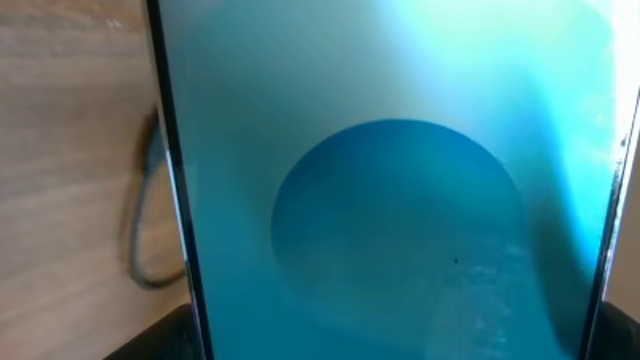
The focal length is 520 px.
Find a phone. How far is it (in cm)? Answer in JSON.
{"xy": [403, 65], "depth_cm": 7.3}
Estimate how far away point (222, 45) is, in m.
0.071
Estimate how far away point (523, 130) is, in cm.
7.6
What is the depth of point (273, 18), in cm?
7.0
